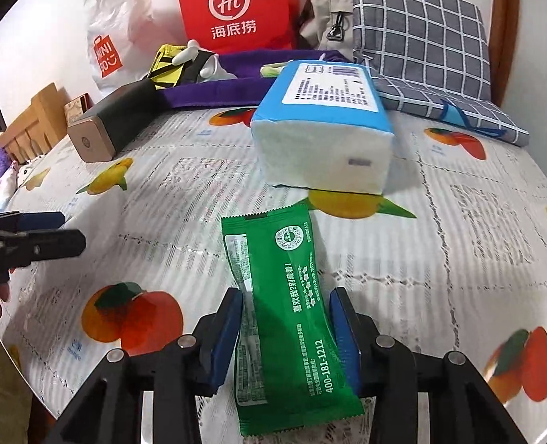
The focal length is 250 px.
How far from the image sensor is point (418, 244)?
0.444ft

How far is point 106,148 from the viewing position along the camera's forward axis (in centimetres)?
24.0

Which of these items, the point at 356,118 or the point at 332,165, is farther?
the point at 332,165

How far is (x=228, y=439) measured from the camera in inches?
3.08

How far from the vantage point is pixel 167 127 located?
0.284m

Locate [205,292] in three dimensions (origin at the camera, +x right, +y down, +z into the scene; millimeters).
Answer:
(-38, 39, 131)

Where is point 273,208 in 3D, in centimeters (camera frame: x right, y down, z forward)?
(0.0, -0.9, 16.6)

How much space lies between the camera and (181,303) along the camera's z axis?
128 millimetres

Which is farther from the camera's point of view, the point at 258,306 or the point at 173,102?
the point at 173,102

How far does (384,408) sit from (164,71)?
18.20 inches

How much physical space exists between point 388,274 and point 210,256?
10.5 cm

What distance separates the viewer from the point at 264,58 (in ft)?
1.318

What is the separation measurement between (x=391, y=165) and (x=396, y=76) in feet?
0.830

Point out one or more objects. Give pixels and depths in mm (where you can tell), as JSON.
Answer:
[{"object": "white shopping bag", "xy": [113, 39]}, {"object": "red bag", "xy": [238, 3]}, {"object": "grey checked bag", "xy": [422, 35]}, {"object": "green sachet packet", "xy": [282, 280], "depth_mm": 127}, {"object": "blue tissue pack", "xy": [322, 131], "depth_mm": 138}]

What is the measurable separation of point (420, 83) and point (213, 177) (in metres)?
0.367

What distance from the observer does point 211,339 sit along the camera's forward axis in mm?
77

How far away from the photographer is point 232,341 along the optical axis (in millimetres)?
88

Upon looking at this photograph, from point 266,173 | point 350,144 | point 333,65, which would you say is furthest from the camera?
point 333,65
